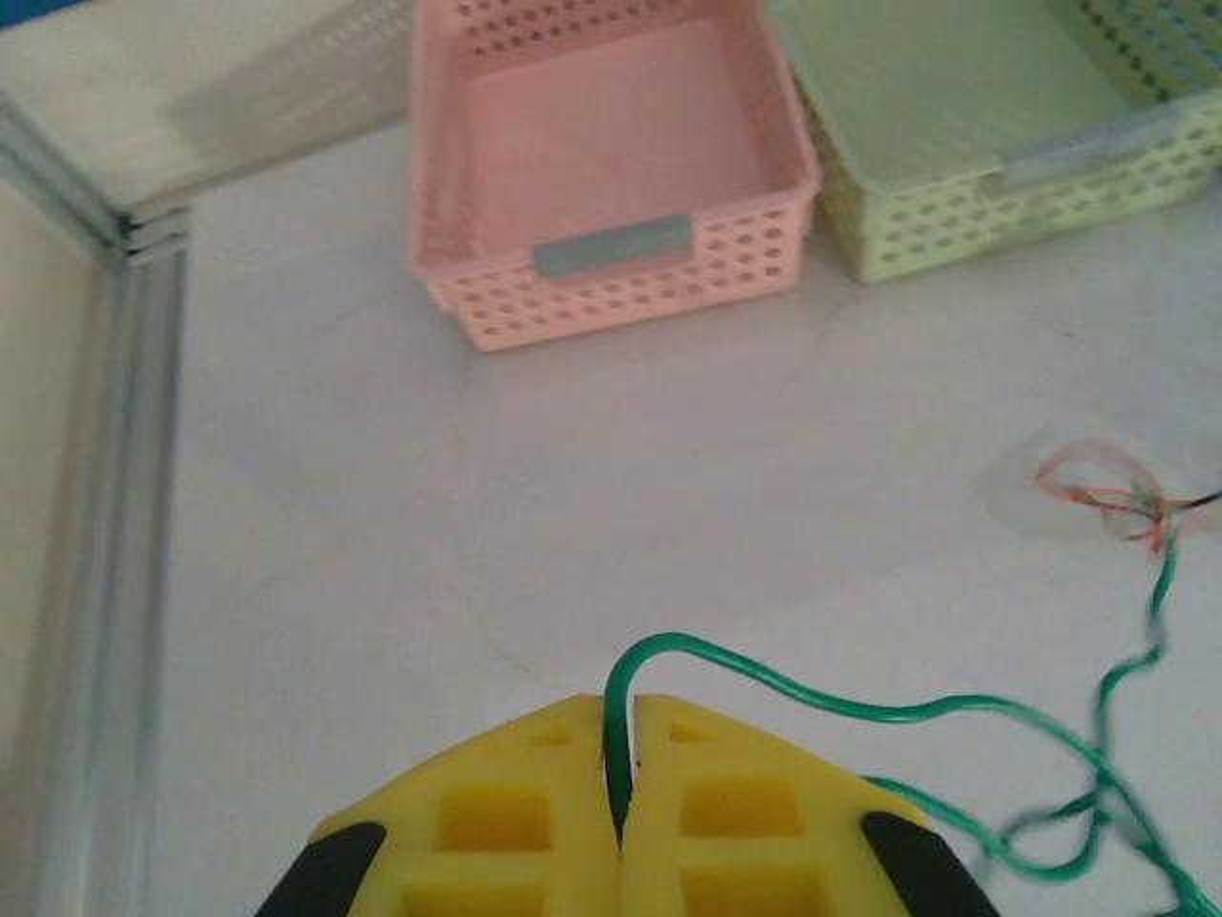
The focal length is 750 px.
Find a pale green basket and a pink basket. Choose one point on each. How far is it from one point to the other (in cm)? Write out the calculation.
Pale green basket: at (978, 125), depth ~ 45.3 cm
Pink basket: at (613, 161), depth ~ 49.9 cm
Difference in the image plane ~ 22.2 cm
Depth difference = 49.9 - 45.3 = 4.6 cm
Straight-line distance = sqrt(difference in the image plane**2 + depth difference**2) = sqrt(22.2**2 + 4.6**2) = 22.7 cm
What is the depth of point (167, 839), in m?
0.356
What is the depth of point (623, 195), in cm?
48.3
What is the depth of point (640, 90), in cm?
52.6
